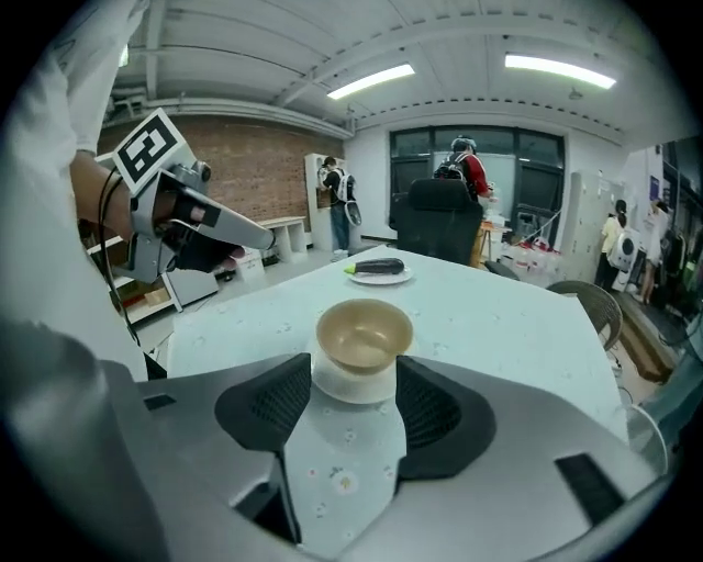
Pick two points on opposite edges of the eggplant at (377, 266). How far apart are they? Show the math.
Actual size ≈ 14.8 cm
Endpoints: (348, 266), (404, 266)
Apparent size = 404 - 348 = 56 px
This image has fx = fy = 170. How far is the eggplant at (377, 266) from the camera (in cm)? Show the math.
Depth = focal length × actual size / apparent size = 170 × 14.8 / 56 = 44.9 cm
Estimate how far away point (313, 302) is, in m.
0.336
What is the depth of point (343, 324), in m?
0.237
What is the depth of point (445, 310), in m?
0.297
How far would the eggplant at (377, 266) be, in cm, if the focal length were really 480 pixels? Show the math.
Depth = focal length × actual size / apparent size = 480 × 14.8 / 56 = 126.9 cm
